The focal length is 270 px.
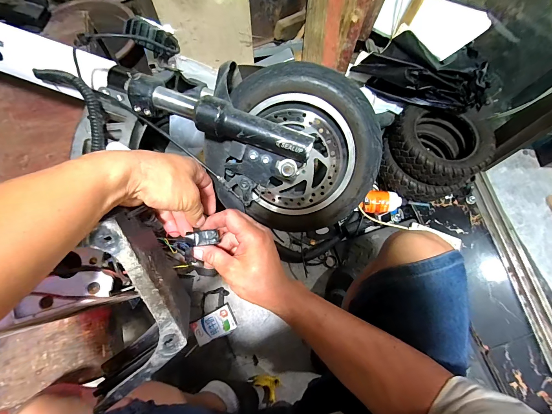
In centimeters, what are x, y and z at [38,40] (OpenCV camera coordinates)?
(-35.5, -24.9, 40.8)

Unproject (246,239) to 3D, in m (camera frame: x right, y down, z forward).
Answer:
(-0.038, 0.042, 0.346)

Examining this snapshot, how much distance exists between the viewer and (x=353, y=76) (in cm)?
85.0

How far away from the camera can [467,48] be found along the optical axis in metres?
0.717

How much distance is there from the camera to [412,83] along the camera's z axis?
0.704m

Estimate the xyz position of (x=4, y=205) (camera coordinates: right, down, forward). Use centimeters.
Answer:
(-16.7, -0.1, 16.8)

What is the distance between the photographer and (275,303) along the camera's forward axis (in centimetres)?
34.3

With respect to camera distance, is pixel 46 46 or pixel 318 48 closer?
pixel 46 46

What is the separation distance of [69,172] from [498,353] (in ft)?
3.214

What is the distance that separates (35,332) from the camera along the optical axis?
1.365 feet

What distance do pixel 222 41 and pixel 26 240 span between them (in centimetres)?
79.2

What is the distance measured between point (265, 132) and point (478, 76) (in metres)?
0.682

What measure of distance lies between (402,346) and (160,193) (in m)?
0.333

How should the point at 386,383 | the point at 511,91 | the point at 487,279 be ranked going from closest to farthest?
the point at 386,383
the point at 487,279
the point at 511,91

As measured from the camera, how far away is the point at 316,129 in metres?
0.358

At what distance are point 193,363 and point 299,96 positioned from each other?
2.335ft

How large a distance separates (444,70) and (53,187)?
0.801m

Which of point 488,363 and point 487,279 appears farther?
point 487,279

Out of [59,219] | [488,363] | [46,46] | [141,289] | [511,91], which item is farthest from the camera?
[511,91]

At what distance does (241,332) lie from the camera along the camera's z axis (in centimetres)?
77.0

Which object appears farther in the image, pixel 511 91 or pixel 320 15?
pixel 511 91

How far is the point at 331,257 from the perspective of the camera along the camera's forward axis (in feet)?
2.804

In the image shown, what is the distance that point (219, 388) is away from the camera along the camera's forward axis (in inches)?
24.14
